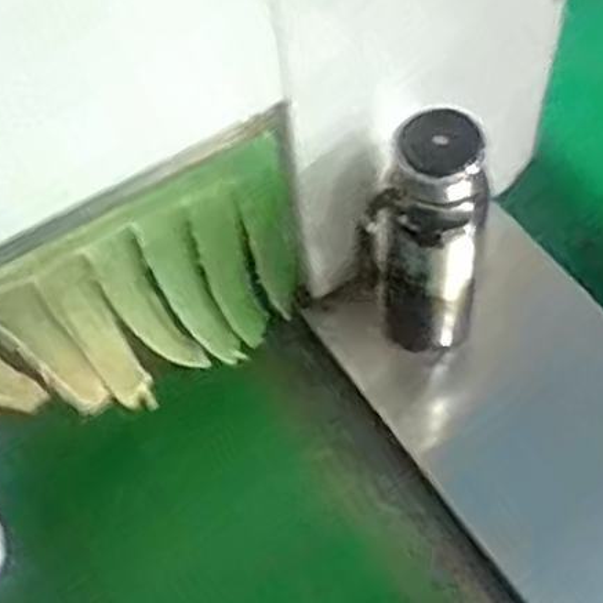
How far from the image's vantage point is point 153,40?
0.56 metres

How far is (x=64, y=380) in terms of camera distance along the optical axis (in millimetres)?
741

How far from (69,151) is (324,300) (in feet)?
1.08

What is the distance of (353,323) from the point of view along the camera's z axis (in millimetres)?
860

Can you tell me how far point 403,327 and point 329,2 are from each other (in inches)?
12.17

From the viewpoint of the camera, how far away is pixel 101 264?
2.201 feet

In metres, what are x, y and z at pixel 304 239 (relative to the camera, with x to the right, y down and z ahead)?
(0.003, -0.054, 0.786)

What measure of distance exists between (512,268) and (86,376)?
518 mm

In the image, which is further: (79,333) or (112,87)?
(79,333)

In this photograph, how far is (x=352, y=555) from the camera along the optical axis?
753mm

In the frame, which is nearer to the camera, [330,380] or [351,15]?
[351,15]

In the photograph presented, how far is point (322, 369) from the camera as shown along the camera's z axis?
813 millimetres

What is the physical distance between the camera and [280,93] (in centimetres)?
64.1

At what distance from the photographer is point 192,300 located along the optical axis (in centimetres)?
76.1

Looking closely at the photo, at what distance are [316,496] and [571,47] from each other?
1.29 meters

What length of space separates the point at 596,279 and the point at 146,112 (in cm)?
128.5

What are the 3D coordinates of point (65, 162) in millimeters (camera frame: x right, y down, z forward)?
(-154, -90, 598)

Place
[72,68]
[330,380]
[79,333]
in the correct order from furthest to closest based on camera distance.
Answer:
1. [330,380]
2. [79,333]
3. [72,68]

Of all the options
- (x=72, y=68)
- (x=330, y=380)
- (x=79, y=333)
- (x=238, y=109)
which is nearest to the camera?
(x=72, y=68)

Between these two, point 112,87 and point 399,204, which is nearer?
point 112,87

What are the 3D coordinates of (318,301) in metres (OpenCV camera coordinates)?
(0.017, 0.001, 0.859)

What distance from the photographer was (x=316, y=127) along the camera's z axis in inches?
27.33

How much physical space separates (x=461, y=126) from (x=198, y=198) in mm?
203
